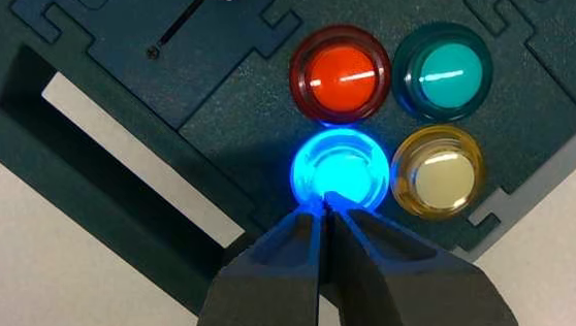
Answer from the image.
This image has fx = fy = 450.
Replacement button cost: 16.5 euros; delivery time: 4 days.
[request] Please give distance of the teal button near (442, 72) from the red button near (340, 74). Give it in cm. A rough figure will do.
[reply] 3
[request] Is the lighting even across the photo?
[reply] No, there is a bright blue glow.
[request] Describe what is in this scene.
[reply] A dark board with four round buttons, coloured red, teal, blue and yellow, sits on a pale surface. The blue button is glowing, and dark gripper fingers reach up to it from the bottom of the photo. A long slot cut through the board on the left shows the pale surface beneath.
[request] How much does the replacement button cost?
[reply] The replacement button costs 16.5 euros.
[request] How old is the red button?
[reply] Can't tell from the photo.
